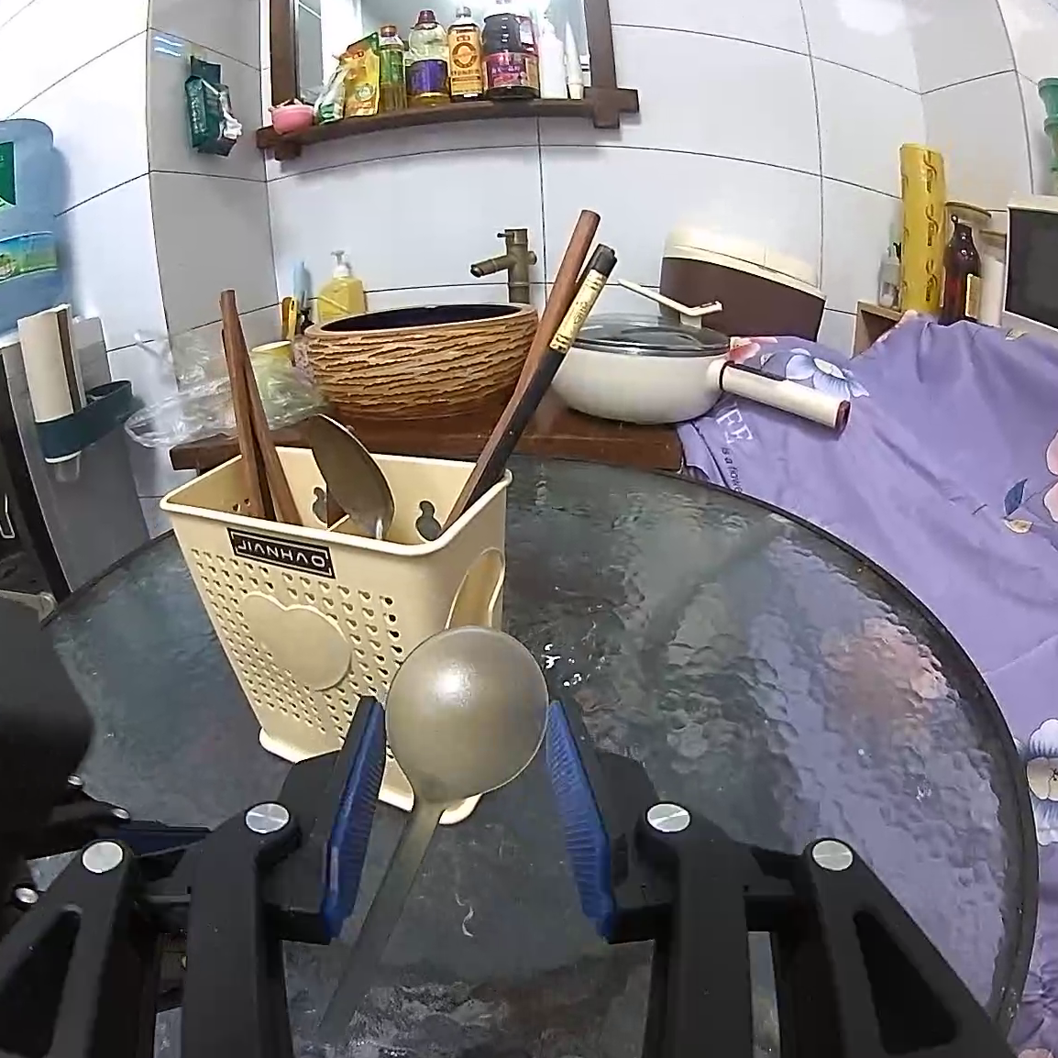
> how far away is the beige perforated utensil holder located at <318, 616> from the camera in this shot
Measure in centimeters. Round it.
The camera is 21 centimeters from the beige perforated utensil holder located at <318, 616>.
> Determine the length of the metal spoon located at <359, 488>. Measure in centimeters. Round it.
Looks like 5 centimeters.
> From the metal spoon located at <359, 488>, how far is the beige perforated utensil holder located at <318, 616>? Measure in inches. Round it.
That's roughly 2 inches.
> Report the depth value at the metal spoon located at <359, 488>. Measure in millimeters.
225 millimeters.
